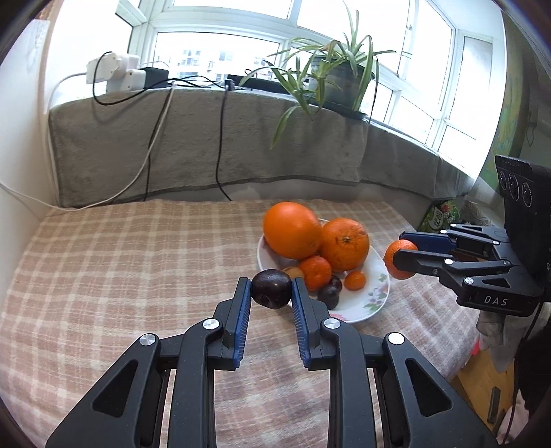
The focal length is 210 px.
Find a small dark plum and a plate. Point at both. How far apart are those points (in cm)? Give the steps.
Small dark plum: pixel (270, 285), depth ≈ 11.3 cm
Plate: pixel (356, 305), depth ≈ 22.3 cm
Gap across the image ≈ 11.6 cm
Depth gap = 22.3 - 11.3 = 11.0 cm
Total distance = √(gap across the image² + depth gap²) = √(11.6² + 11.0²) = 16.0 cm
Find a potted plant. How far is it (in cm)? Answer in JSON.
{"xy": [337, 73], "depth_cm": 32.3}
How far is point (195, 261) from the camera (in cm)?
25.3
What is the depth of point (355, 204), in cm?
47.8
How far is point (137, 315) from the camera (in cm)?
17.7
